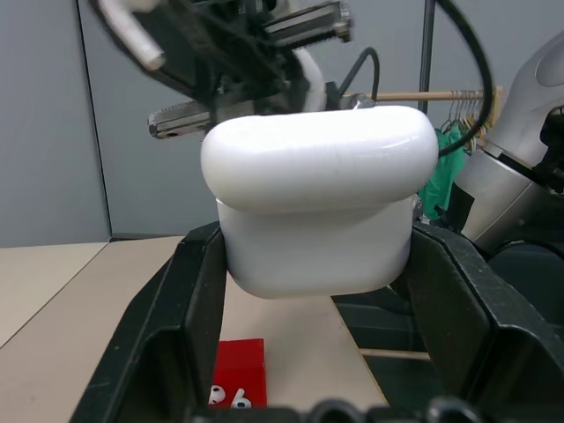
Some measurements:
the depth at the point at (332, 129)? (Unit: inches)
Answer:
~2.9in.
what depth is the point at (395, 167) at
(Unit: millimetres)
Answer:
~71mm.
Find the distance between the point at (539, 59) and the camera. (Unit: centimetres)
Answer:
~25.2cm.
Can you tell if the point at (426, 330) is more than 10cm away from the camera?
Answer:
No.
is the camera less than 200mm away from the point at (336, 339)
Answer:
No.
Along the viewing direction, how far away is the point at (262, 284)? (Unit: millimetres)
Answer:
~92mm.
